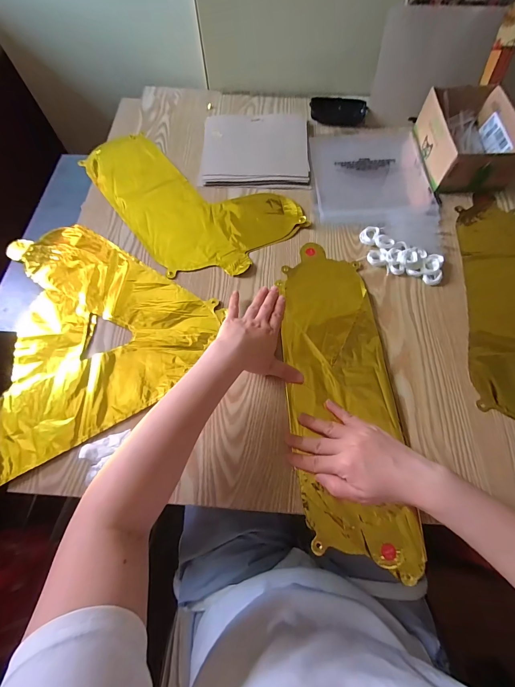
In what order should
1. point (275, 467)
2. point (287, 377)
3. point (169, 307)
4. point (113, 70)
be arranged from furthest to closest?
point (113, 70)
point (169, 307)
point (287, 377)
point (275, 467)

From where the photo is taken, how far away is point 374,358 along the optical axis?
16.10 inches

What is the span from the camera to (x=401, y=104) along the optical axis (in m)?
0.592

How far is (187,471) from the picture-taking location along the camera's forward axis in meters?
0.361

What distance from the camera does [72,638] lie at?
18.0 centimetres

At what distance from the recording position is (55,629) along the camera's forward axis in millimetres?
183

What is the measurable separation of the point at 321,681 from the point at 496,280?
0.598 metres

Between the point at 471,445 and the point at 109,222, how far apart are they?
0.637 meters

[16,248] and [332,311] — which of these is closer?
[332,311]

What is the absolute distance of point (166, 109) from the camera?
0.646 metres

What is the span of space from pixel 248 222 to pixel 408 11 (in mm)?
450

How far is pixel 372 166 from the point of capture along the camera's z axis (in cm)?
56.4

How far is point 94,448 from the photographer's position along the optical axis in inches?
14.12

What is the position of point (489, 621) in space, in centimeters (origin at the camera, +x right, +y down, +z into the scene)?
(48.7, 58.4, 63.2)

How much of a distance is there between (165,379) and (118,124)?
57.8 cm

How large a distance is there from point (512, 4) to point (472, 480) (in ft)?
2.546

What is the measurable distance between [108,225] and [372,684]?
643 mm

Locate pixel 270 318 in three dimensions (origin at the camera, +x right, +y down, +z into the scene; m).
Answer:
(0.018, -0.035, 0.423)

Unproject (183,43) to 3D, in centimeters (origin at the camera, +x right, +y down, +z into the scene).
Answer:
(-21.5, -87.4, 87.9)

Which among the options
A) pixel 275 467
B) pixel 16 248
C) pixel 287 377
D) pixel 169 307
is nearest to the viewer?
pixel 275 467

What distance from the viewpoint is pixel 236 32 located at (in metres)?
0.597

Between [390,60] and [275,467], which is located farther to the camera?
[390,60]
